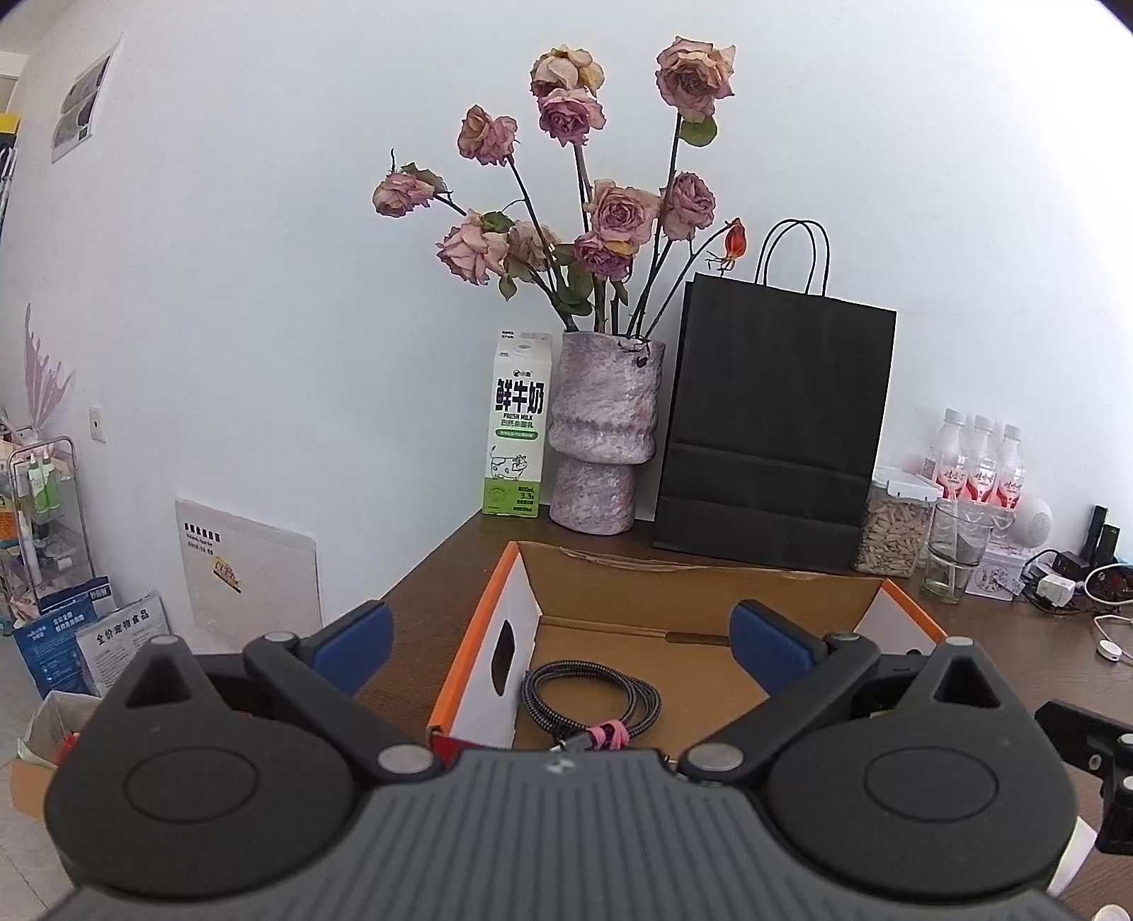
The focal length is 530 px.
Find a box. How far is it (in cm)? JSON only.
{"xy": [521, 382], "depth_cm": 64.1}
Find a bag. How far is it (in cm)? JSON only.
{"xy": [780, 385], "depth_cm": 56.9}
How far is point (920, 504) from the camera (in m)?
0.555
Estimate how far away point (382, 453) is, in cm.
81.2
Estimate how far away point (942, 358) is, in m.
0.598
